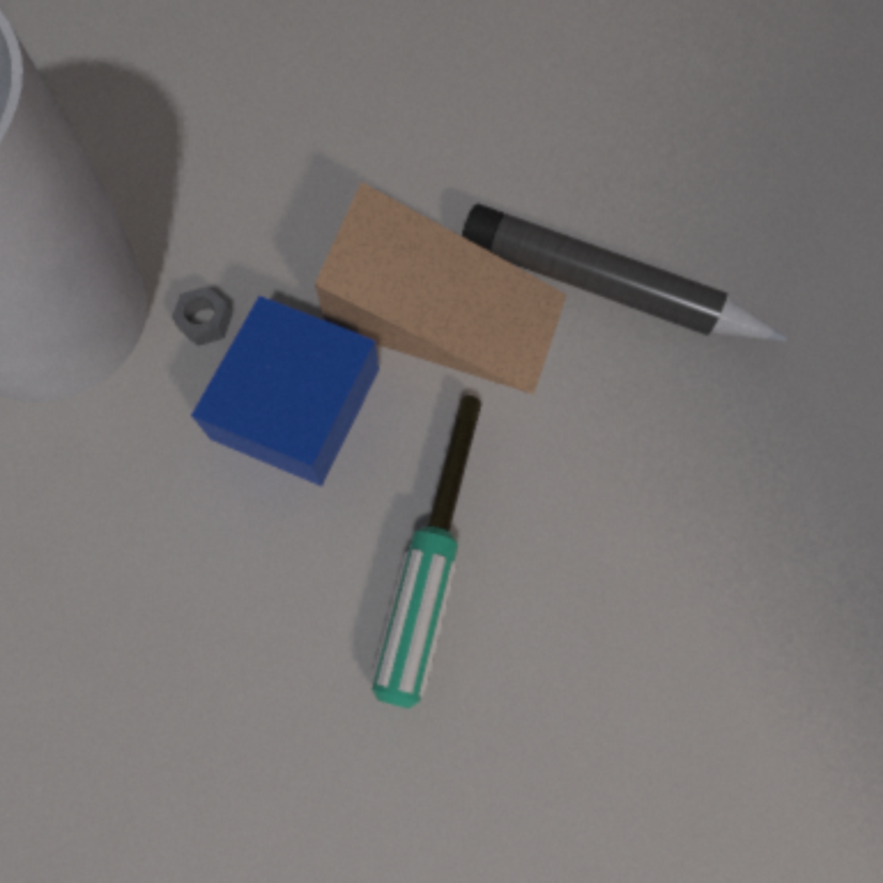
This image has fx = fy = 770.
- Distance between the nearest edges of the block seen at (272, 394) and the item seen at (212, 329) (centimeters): 1.5
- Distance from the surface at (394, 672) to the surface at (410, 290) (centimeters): 13.9
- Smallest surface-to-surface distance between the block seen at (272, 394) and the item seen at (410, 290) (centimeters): 0.8
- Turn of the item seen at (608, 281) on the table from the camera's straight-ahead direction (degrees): 70
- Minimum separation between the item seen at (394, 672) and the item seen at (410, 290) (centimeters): 1.3
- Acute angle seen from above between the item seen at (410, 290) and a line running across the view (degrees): 19
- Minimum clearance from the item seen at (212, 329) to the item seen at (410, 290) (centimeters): 3.9
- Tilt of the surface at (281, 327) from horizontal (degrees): 0
